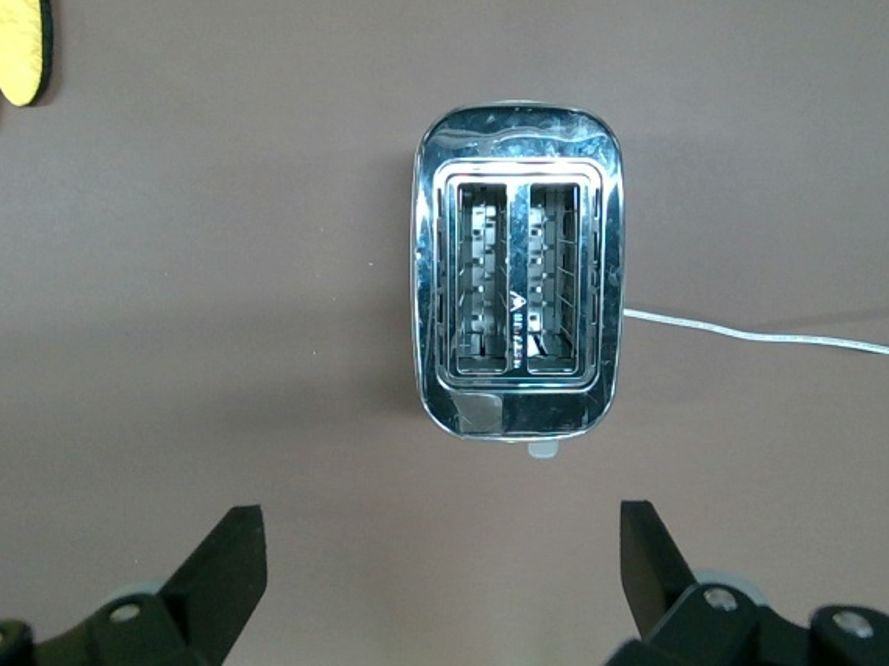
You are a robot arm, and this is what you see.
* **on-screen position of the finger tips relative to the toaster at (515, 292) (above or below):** Below.
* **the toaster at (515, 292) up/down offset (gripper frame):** 0.03m up.
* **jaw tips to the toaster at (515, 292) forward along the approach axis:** 0.28m.
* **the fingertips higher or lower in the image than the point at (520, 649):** Higher.
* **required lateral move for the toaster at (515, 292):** Right.
